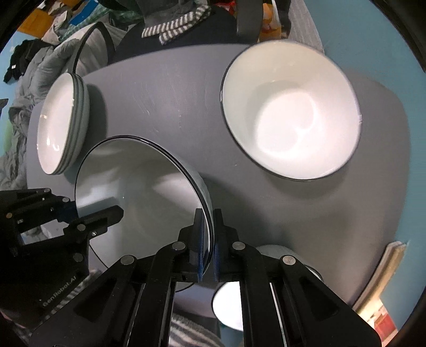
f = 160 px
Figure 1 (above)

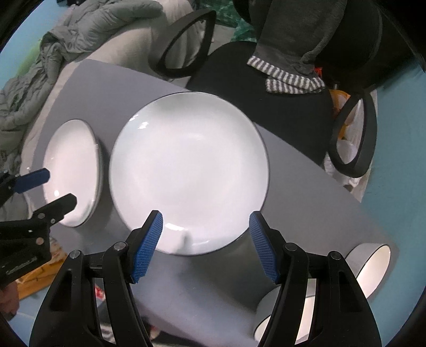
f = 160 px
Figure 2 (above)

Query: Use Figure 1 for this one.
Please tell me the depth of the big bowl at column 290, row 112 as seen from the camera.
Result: I'd say 13.6 cm.
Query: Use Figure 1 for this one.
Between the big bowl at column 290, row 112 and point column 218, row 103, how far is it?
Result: I get 7.4 cm.
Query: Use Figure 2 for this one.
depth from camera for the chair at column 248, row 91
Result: That's 42.1 cm.
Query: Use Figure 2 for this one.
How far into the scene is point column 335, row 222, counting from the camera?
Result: 17.7 cm or so.
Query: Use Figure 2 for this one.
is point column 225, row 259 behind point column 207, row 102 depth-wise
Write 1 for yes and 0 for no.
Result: 1
